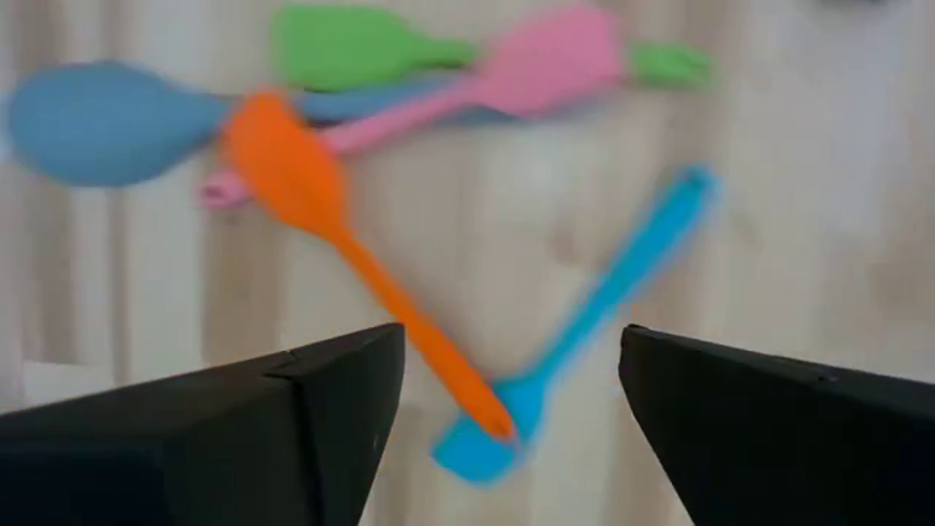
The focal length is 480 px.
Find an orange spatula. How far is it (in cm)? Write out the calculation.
Pixel: (284, 161)
Edges: (239, 110), (515, 437)
Span in the image = √((515 − 239)² + (437 − 110)²) = 428 px
Physical span ≈ 21.4 cm
Depth = focal length × physical span ÷ span in the image = 480 × 21.4 ÷ 428 = 24.0 cm
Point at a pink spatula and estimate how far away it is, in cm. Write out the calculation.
Pixel: (550, 65)
Edges: (329, 146), (618, 35)
Span in the image = √((618 − 329)² + (146 − 35)²) = 310 px
Physical span ≈ 14.4 cm
Depth = focal length × physical span ÷ span in the image = 480 × 14.4 ÷ 310 = 22.3 cm
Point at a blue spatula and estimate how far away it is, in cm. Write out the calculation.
Pixel: (478, 458)
Edges: (458, 474), (715, 191)
Span in the image = √((715 − 458)² + (474 − 191)²) = 382 px
Physical span ≈ 20.6 cm
Depth = focal length × physical span ÷ span in the image = 480 × 20.6 ÷ 382 = 25.9 cm
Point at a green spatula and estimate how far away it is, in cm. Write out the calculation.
Pixel: (345, 46)
Edges: (273, 48), (475, 48)
Span in the image = 475 − 273 = 202 px
Physical span ≈ 9.6 cm
Depth = focal length × physical span ÷ span in the image = 480 × 9.6 ÷ 202 = 22.8 cm
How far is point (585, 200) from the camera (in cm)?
24.6
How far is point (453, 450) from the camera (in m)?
0.261
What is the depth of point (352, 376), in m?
0.080
